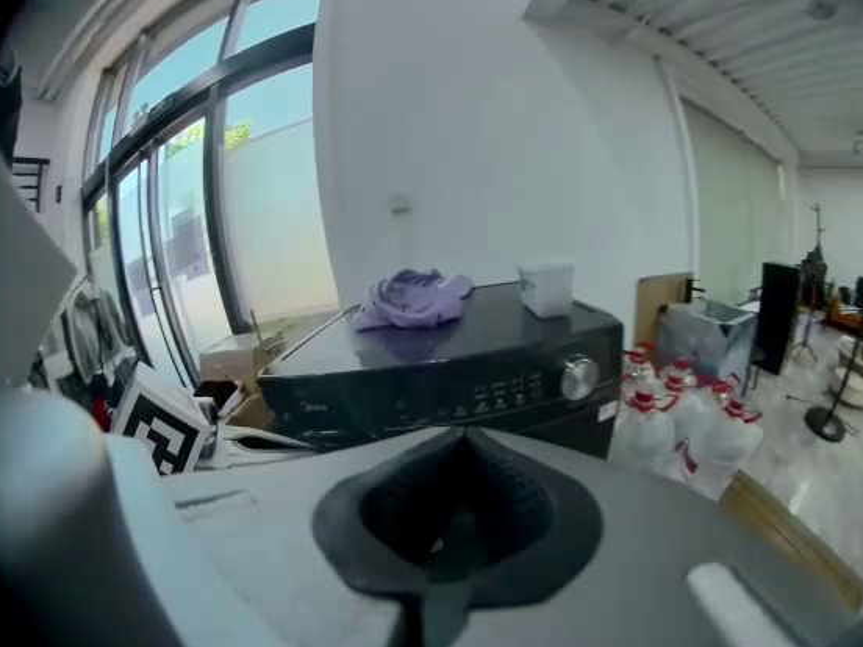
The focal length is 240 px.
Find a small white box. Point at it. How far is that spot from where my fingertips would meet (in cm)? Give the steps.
Where the fingertips would meet: pixel (449, 423), depth ≈ 10.7 cm
Small white box: pixel (547, 280), depth ≈ 35.2 cm
Forward = object depth - fingertip depth = 35.2 - 10.7 = 24.5 cm
Right of the fingertips ≈ 13.7 cm
Down from the fingertips ≈ -10.1 cm
Distance = √(forward² + right² + down²) = √(24.5² + 13.7² + (-10.1)²) = 29.8 cm
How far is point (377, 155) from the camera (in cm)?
91.6
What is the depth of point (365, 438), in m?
0.320
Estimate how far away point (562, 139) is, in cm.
100.0
